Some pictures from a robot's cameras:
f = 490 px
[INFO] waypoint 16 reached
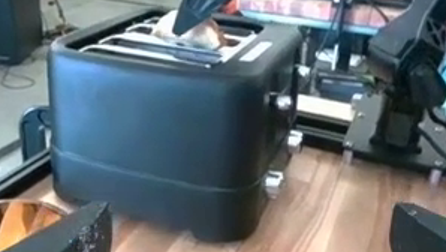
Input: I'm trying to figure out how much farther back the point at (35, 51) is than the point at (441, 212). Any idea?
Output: 3.105 m
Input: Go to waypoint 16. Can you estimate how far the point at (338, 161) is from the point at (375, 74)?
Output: 0.122 m
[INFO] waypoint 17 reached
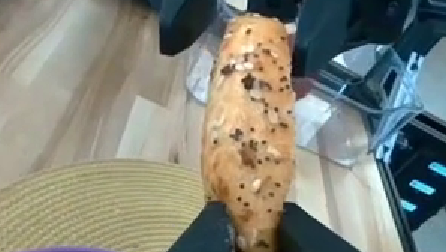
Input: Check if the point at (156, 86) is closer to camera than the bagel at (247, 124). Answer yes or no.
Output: No
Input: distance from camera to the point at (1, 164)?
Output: 0.345 m
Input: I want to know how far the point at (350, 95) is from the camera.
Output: 0.682 m
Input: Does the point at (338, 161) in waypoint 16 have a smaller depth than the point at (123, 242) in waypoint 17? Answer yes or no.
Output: No
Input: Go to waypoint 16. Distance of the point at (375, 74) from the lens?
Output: 0.612 m
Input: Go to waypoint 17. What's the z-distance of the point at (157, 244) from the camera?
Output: 0.360 m
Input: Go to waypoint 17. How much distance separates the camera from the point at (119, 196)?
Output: 0.375 m
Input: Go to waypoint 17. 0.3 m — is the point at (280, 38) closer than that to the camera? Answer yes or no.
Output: Yes
